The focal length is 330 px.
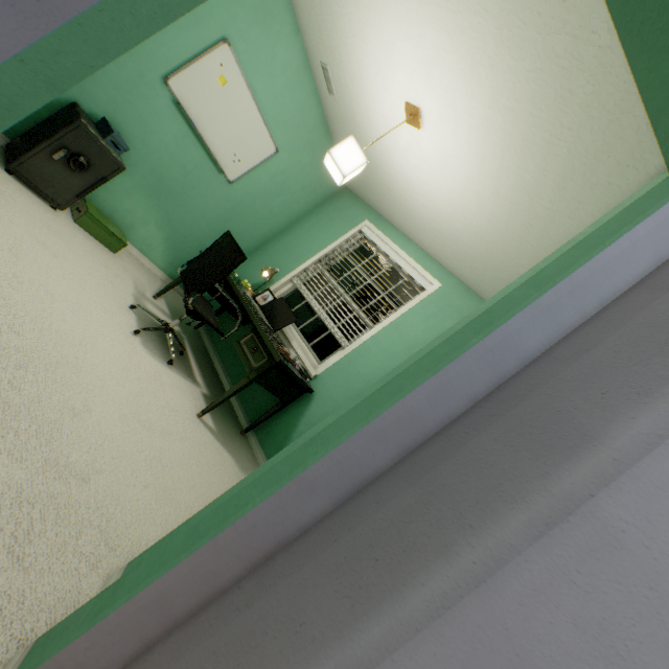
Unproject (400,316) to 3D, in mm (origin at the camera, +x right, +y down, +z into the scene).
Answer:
(642, -177, 3236)

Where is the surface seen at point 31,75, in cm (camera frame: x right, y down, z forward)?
(-53, -46, 59)

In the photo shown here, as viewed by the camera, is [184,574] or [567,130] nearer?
[184,574]

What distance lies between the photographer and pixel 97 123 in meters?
2.56

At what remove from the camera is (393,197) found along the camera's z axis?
3.35 m

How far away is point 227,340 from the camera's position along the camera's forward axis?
146 inches

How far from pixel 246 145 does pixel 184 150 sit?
0.59m

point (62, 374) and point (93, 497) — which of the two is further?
point (62, 374)

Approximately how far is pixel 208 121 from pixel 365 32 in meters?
1.56

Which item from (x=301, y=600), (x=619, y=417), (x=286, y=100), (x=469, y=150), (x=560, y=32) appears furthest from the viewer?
(x=286, y=100)

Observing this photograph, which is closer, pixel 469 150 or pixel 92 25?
pixel 92 25

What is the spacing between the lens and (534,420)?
2.10 feet

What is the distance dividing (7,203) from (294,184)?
2.59 metres

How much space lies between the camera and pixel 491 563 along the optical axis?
47 cm

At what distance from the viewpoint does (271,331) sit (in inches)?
119

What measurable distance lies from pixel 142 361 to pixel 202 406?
1.98ft

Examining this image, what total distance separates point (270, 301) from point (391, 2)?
7.98ft

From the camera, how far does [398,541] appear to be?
1.94ft

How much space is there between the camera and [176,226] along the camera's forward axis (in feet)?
11.6

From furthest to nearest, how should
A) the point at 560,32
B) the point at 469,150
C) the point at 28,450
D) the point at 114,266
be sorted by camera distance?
the point at 114,266 > the point at 469,150 > the point at 560,32 > the point at 28,450

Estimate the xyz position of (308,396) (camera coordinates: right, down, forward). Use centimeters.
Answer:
(-24, 58, 312)

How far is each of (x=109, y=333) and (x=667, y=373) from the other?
254 cm

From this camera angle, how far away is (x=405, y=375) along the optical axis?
0.84 m
